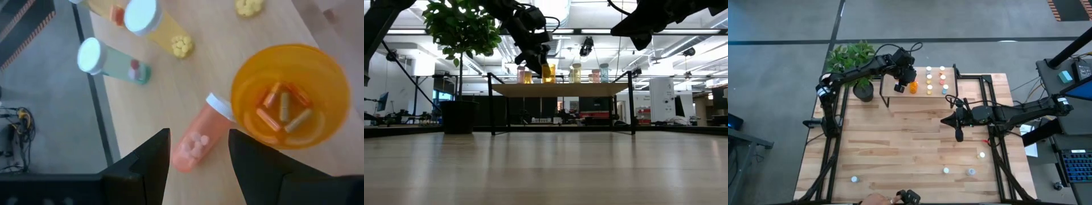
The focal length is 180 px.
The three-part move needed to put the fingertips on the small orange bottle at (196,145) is 0.000 m to the left, 0.023 m down and 0.027 m forward.
